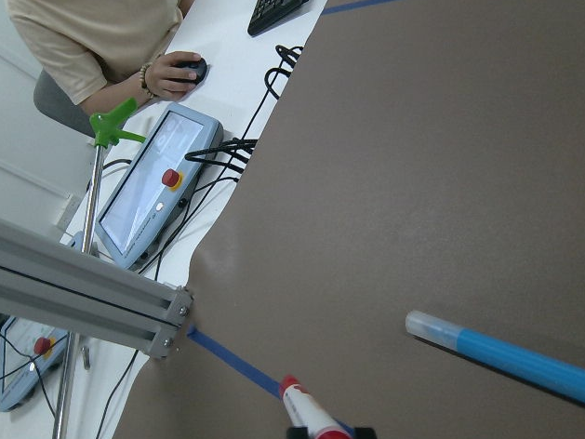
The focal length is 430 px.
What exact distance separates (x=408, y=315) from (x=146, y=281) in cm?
24.3

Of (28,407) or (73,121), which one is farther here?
(73,121)

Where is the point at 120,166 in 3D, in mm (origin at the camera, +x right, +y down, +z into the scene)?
(-386, -118, 965)

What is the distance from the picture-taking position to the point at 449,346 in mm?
260

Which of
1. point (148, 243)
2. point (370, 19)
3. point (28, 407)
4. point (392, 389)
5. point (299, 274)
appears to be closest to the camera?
point (392, 389)

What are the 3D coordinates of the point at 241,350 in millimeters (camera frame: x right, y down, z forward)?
(-45, 114, 374)

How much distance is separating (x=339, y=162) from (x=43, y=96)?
1.215m

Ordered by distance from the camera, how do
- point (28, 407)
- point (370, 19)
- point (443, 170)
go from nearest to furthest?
1. point (443, 170)
2. point (370, 19)
3. point (28, 407)

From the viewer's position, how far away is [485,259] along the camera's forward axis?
0.910ft

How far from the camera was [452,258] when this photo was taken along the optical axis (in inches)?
11.48

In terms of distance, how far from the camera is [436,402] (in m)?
0.259

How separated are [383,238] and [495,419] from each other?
0.142 metres

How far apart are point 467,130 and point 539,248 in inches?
4.34

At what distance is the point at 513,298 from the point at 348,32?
13.60 inches

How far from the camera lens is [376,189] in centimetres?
35.8

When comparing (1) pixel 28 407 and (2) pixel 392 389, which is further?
(1) pixel 28 407

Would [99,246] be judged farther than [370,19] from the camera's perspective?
Yes

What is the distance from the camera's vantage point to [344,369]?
0.305m

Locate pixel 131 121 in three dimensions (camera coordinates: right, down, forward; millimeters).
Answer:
(-396, -242, 1057)

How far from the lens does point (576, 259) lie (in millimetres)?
245

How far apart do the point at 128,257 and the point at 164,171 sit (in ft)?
0.541

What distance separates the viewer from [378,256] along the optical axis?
32.9 centimetres

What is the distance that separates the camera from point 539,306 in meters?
0.247
